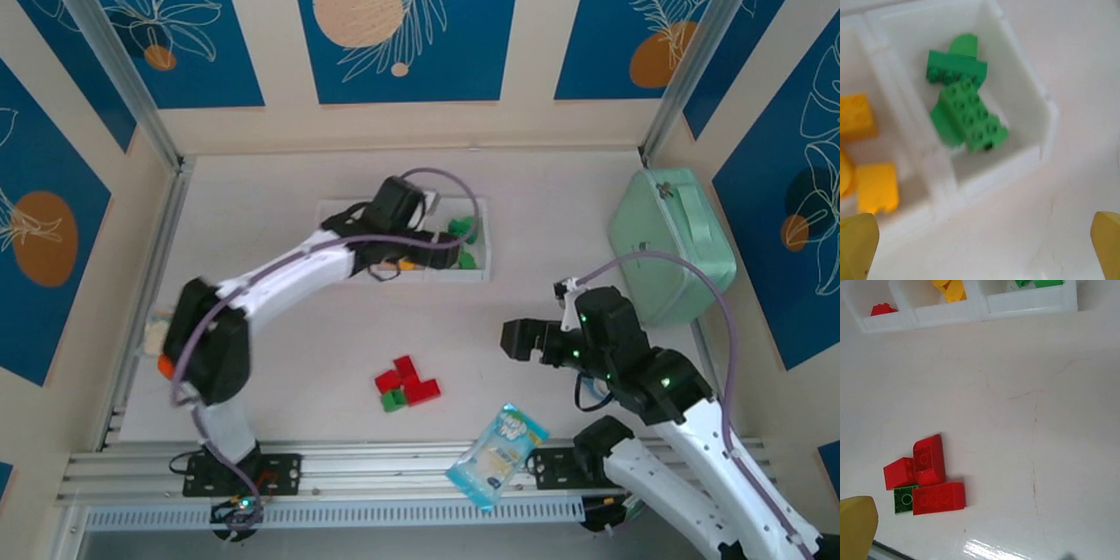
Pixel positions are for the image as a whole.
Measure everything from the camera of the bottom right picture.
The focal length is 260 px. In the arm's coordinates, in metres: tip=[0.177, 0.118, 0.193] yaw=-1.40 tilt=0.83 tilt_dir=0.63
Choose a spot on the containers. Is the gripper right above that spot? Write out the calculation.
Containers: pixel (1030, 303)
Going straight down, the gripper lands at: (1087, 495)
Error right in the image: about -0.041 m
Error up in the image: about 0.206 m
Image right, in the arm's axes = (cos(yaw), sin(yaw)) = (cos(-1.40), sin(-1.40)) = (0.170, -0.985)
Image up, in the arm's axes = (-sin(yaw), cos(yaw)) = (0.985, 0.170)
Move = error right * image right + error up * image up = -0.041 * (0.170, -0.985) + 0.206 * (0.985, 0.170) = (0.196, 0.075) m
Target = tip + move = (0.177, 0.118) + (0.196, 0.075) = (0.373, 0.193) m
Distance to move = sqrt(0.196^2 + 0.075^2) = 0.210 m
Lined up (within 0.02 m)? 0.210 >= 0.02, so no
